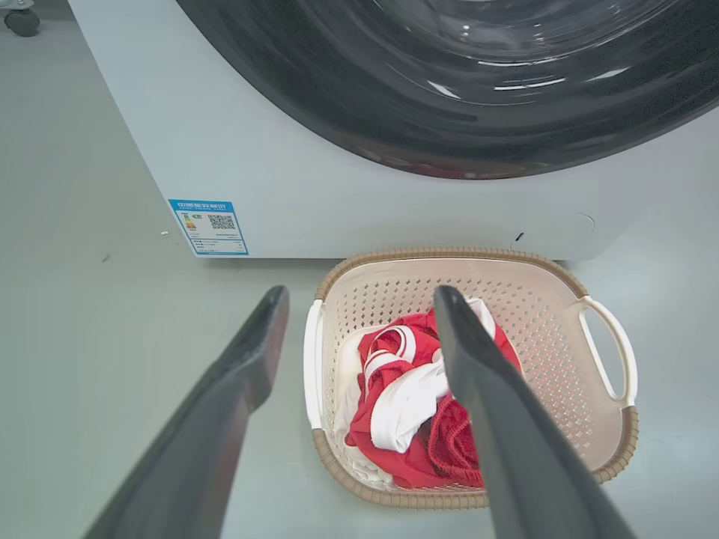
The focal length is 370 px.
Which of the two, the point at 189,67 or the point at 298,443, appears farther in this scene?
the point at 298,443

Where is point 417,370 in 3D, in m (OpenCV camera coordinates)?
(0.061, 0.107, 0.376)

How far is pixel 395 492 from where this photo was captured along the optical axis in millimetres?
278

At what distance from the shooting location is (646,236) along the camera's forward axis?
0.66 m

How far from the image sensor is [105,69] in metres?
0.28

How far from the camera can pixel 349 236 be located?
0.48 meters

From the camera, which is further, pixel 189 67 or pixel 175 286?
pixel 175 286

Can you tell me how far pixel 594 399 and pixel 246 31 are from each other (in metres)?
0.44

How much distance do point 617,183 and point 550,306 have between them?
0.16 m

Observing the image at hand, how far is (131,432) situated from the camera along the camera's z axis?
40.1cm

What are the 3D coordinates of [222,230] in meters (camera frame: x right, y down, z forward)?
(-0.172, -0.049, 0.456)

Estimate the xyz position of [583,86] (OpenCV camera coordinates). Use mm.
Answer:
(183, -150, 293)

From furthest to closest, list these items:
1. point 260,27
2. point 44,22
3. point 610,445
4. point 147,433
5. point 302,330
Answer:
point 44,22 > point 302,330 > point 147,433 > point 610,445 > point 260,27

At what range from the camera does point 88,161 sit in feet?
2.05

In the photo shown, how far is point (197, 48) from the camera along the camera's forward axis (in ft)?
0.89

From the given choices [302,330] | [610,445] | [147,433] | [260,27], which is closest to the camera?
[260,27]

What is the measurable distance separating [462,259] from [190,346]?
0.36 metres

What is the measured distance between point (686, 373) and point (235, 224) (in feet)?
2.21

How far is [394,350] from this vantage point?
0.41m

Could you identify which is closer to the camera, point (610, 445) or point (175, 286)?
point (610, 445)

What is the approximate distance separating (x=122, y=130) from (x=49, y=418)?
0.52m

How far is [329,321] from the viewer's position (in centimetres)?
38.7

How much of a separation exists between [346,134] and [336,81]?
0.139 feet
